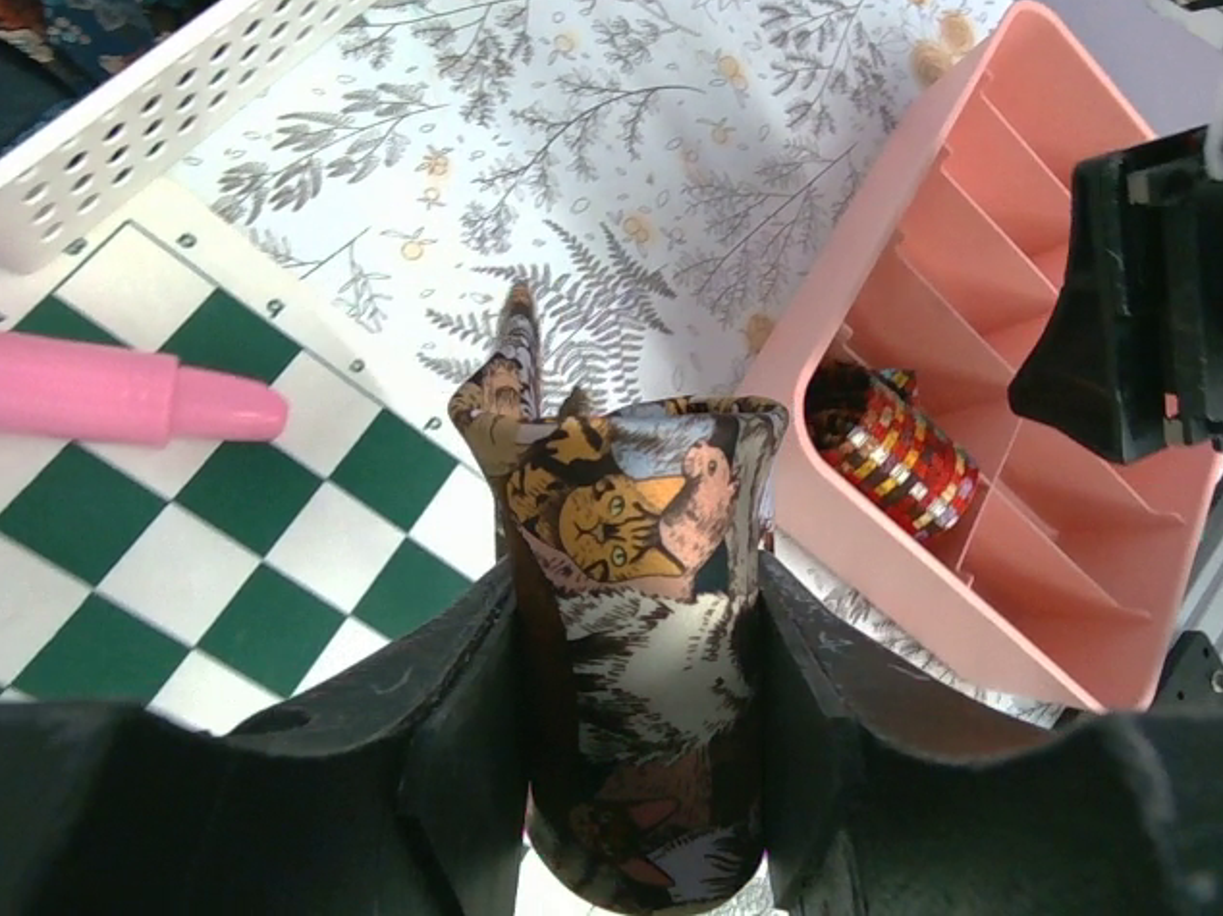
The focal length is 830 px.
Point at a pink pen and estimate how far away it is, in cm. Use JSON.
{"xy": [27, 377], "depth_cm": 25.4}
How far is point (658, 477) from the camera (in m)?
0.099
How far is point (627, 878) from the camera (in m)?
0.110
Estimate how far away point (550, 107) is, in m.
0.388
